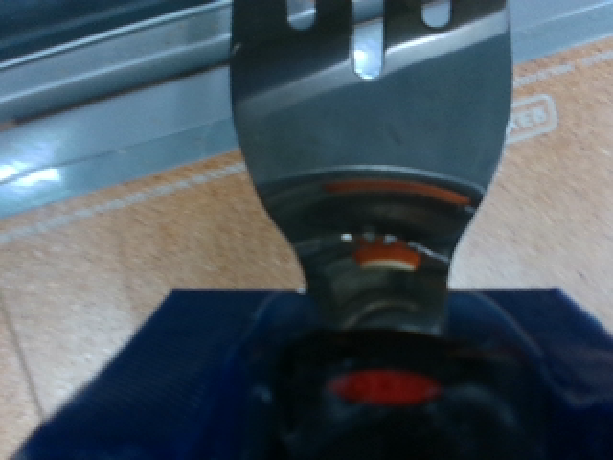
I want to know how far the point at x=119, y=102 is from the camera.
Around 16.0cm
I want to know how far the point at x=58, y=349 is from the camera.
Around 22.6cm
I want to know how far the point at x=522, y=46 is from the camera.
Around 17.5cm
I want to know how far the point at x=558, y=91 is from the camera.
Around 24.5cm
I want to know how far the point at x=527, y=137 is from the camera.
Around 24.2cm
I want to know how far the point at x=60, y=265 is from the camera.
Around 22.8cm
